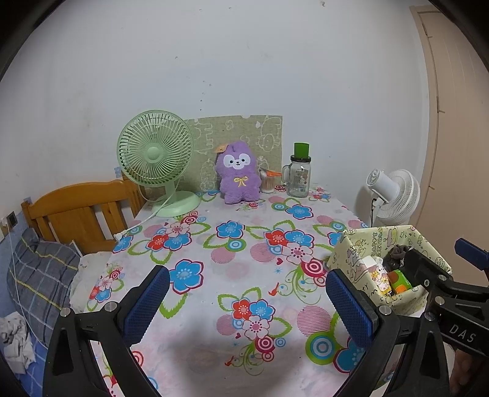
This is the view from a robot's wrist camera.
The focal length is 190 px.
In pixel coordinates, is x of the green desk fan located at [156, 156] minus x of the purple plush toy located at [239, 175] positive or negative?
Negative.
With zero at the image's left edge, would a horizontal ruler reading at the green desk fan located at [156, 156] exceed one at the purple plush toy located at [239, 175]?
No.
